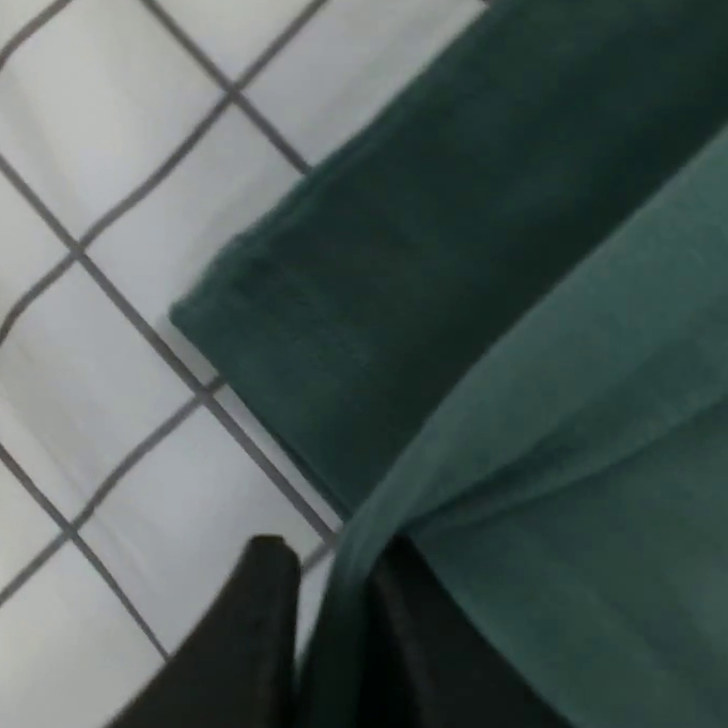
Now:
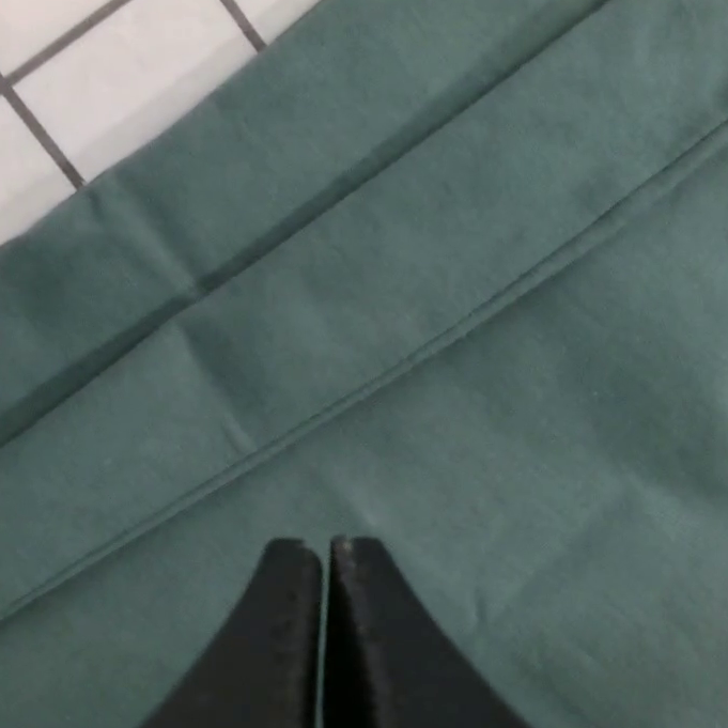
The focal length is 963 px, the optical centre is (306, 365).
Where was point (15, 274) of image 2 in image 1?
out of view
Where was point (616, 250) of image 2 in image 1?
out of view
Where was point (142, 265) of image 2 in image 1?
out of view
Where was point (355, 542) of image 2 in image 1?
on the gripper
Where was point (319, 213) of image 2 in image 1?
out of view
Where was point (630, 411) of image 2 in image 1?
out of view
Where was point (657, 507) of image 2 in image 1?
out of view
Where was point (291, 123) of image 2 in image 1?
out of view
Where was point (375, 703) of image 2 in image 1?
on the gripper
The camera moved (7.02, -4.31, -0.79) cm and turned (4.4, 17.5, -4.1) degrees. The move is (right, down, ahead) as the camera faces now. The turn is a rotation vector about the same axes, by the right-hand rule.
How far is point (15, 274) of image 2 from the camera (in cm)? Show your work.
Match in image 1: out of view, so can't triangulate
Estimated depth ≈ 19.2 cm
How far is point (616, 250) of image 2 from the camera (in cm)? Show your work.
Match in image 1: out of view, so can't triangulate
Estimated depth ≈ 19.7 cm
